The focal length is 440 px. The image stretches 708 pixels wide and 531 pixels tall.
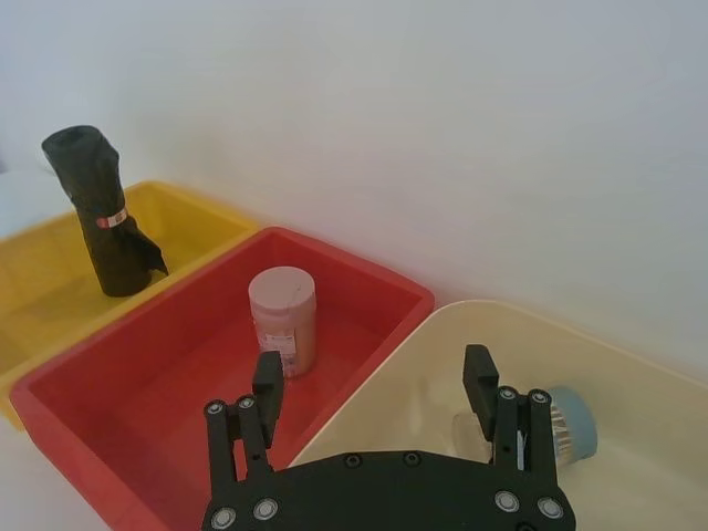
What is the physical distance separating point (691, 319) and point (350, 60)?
0.927ft

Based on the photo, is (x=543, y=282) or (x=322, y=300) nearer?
(x=543, y=282)

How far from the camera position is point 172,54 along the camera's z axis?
39.7cm

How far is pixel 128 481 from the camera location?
283 millimetres

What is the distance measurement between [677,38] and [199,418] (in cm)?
37.1

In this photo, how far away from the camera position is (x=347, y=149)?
34.7 centimetres

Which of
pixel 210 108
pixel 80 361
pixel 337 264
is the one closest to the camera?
pixel 80 361

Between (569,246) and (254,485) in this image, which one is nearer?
(254,485)

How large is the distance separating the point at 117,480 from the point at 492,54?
1.023 ft

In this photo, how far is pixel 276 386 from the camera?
0.16 meters

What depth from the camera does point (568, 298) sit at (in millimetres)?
311

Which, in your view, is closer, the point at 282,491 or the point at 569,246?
the point at 282,491

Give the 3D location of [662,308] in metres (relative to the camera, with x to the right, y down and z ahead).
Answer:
(0.197, 0.027, 0.277)

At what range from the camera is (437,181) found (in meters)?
0.32

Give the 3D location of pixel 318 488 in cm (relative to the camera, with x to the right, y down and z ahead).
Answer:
(-0.9, 5.3, 10.3)

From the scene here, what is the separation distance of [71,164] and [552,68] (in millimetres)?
345

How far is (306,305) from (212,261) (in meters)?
0.10

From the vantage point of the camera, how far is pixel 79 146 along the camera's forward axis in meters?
0.34

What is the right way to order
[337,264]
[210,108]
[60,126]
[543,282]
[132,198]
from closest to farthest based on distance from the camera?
1. [543,282]
2. [337,264]
3. [210,108]
4. [132,198]
5. [60,126]

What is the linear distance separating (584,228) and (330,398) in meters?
0.22

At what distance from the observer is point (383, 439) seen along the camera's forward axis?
30.7 centimetres

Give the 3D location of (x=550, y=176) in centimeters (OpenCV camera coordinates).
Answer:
(12.3, -5.7, 27.5)

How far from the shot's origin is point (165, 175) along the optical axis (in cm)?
49.6
